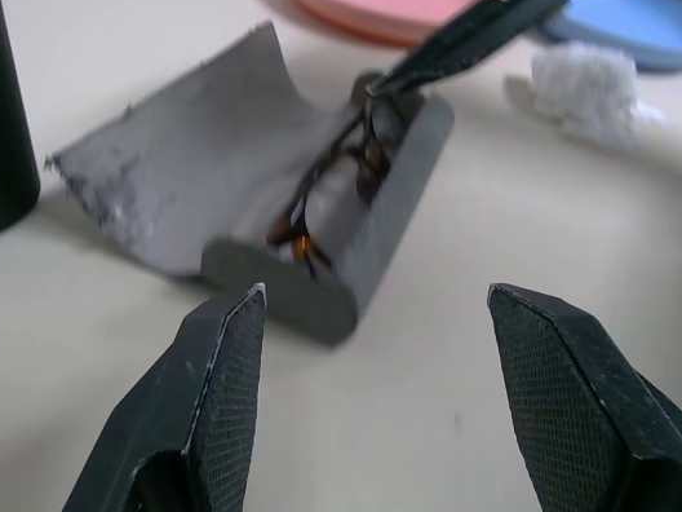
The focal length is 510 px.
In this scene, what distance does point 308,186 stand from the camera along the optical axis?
8.86 inches

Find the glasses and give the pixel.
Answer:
(331, 189)

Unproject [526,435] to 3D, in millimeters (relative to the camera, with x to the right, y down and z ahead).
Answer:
(32, 31, 88)

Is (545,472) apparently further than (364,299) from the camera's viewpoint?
No

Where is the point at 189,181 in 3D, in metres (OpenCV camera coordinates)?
(-0.065, -0.032, 0.219)

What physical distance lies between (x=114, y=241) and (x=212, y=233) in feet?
0.119

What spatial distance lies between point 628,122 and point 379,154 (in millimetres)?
194

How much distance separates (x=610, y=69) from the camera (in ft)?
1.030

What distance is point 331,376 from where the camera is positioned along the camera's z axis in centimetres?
16.7

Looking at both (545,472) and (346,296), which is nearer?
(545,472)

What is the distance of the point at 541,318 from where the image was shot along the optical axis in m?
0.081

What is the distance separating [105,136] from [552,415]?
184mm

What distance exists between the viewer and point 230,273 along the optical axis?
0.174 meters

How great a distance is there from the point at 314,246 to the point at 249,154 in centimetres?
7.1

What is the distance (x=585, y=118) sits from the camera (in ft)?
1.062

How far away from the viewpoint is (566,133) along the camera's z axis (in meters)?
0.321

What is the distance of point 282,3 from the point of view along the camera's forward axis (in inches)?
15.40

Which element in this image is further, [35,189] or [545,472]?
[35,189]
